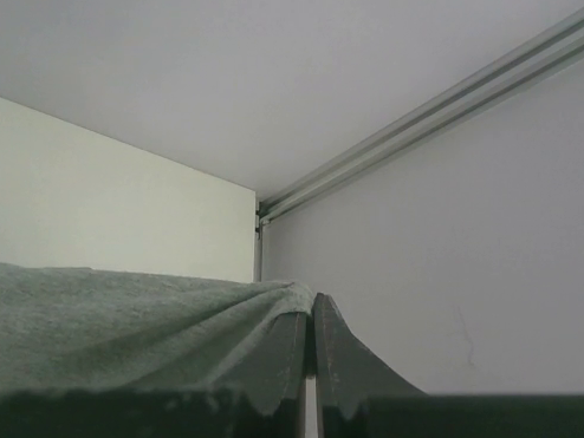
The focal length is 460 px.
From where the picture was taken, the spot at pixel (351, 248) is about 0.625 m away.
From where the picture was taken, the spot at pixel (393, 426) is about 0.031 m away.
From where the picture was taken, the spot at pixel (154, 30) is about 0.459 m away.
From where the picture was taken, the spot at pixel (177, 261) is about 0.601 m away.
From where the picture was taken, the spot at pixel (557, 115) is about 0.452 m away.
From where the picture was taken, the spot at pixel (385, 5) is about 0.433 m away.
